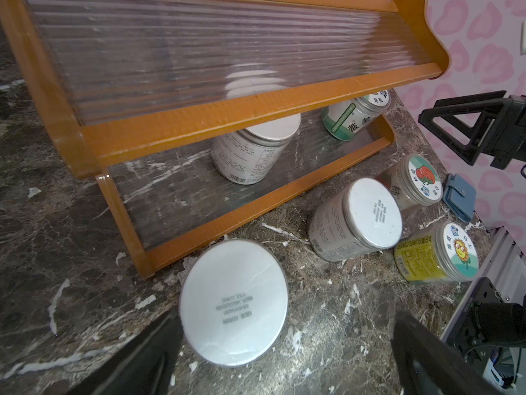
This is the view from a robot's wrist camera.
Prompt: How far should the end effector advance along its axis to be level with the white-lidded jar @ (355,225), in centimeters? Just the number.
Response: 14.6

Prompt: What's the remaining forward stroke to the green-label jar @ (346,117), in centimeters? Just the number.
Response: 33.4

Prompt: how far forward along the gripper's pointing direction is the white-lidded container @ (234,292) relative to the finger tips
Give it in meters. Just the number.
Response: 0.058

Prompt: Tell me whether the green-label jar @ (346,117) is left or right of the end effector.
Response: right

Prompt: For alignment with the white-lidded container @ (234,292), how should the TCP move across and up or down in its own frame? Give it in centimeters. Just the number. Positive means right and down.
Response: -3.9, 5.0

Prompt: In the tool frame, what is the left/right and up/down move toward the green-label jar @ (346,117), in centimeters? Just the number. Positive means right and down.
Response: 10.5, -3.1

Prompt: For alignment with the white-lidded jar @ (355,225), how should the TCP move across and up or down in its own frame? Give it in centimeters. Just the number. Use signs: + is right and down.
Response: 7.9, 5.1

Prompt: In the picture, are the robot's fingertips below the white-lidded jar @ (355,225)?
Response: yes

